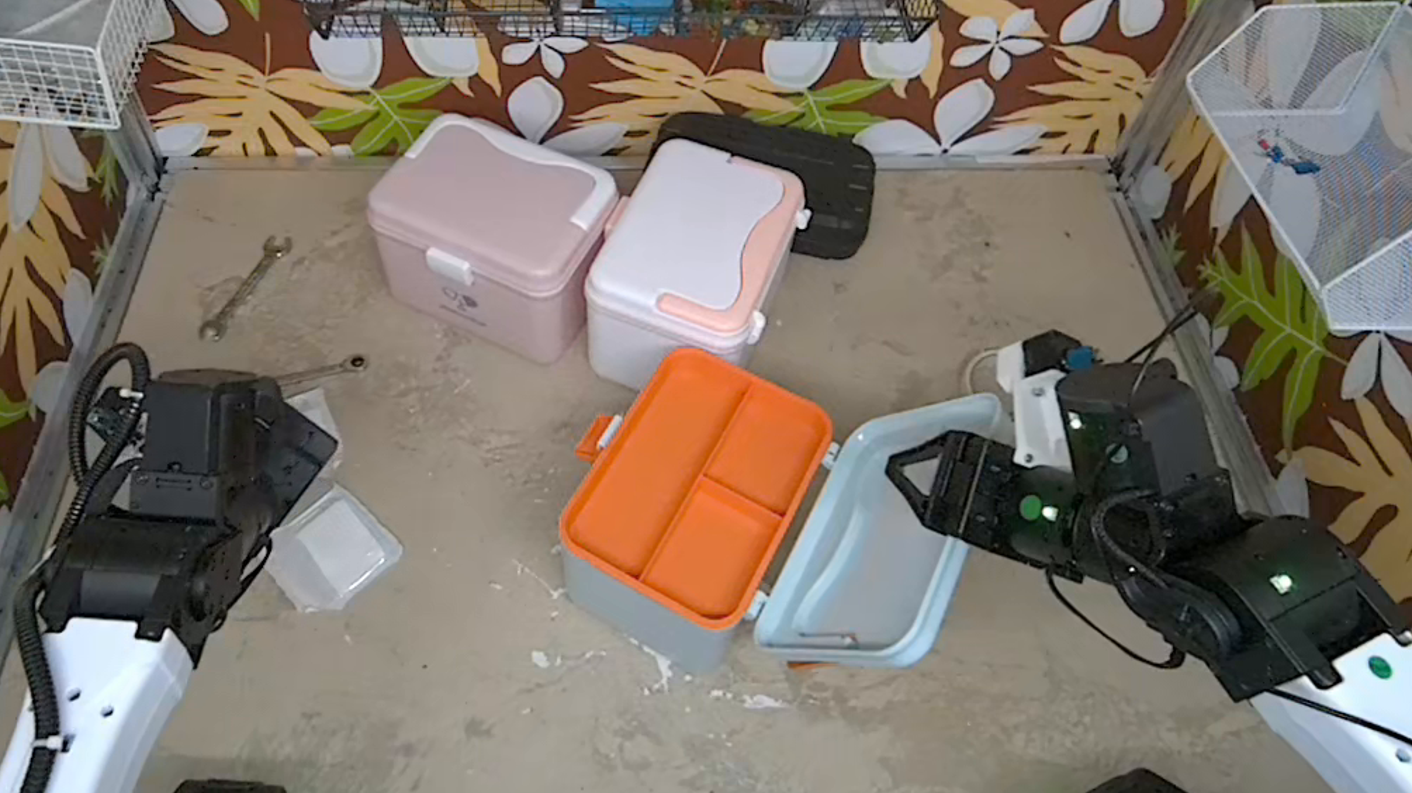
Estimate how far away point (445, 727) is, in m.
0.837
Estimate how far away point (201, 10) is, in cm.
109.8
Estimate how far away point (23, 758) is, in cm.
46.1
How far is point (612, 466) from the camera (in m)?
0.859
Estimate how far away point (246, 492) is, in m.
0.652
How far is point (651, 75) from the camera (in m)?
1.174
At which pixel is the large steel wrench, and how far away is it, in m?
(211, 329), 1.085 m
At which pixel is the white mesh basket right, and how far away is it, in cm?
(1407, 170), 84.2 cm
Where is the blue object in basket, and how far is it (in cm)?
(639, 4), 96.0 cm
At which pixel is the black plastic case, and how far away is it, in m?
(836, 175), 1.152 m
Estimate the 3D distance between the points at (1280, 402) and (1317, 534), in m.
0.600
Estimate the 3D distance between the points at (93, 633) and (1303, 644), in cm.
56.7
